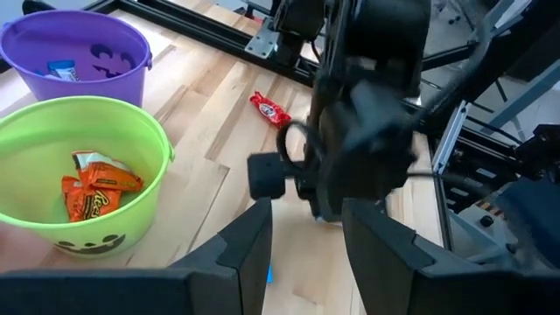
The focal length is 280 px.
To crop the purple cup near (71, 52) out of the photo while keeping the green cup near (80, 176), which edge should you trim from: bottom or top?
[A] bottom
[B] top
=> B
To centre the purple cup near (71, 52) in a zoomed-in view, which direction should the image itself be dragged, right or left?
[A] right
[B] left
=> A
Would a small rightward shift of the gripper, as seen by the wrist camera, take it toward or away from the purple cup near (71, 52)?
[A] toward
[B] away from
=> B
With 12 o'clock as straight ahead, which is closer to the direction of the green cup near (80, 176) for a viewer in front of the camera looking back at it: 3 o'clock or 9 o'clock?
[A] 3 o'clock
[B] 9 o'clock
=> A
